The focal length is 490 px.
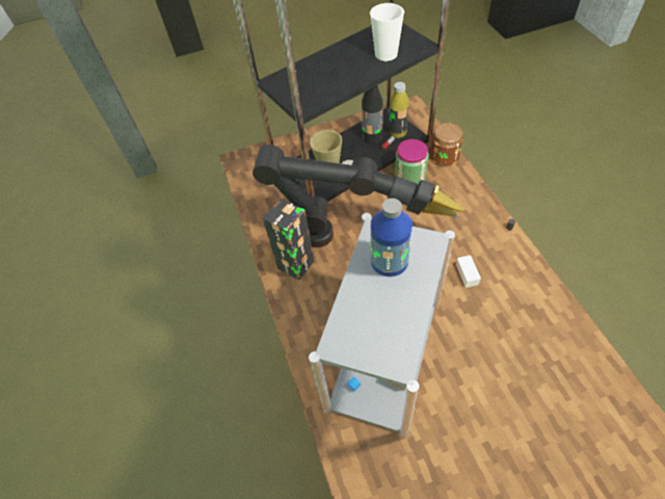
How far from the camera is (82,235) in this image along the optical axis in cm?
216.7

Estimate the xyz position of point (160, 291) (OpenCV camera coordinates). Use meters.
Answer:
(-0.697, 0.170, 1.966)

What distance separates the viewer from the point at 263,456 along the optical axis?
61.86 inches

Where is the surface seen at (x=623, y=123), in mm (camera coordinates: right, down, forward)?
(1399, -606, 2330)

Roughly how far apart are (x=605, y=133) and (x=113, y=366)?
7.782 ft

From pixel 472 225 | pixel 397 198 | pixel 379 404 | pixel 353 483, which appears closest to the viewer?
pixel 353 483

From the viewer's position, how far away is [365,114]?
137.9 cm

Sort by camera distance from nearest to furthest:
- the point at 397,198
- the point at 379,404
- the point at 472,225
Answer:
1. the point at 379,404
2. the point at 397,198
3. the point at 472,225

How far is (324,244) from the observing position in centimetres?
126.3

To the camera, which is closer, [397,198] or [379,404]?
[379,404]

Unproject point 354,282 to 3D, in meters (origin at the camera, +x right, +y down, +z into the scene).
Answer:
(0.040, 0.059, 0.870)

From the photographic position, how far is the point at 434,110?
4.485 ft

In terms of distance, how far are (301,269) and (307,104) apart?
393 millimetres

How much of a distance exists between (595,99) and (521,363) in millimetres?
1942

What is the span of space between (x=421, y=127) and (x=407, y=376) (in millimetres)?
957

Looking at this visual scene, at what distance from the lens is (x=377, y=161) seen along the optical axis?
141.4cm

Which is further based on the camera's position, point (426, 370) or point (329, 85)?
point (329, 85)

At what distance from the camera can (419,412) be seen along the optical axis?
101.0 cm

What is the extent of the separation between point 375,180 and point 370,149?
1.163ft

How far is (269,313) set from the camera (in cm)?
187.3

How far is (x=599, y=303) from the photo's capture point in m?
1.799

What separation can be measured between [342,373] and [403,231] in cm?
41.6
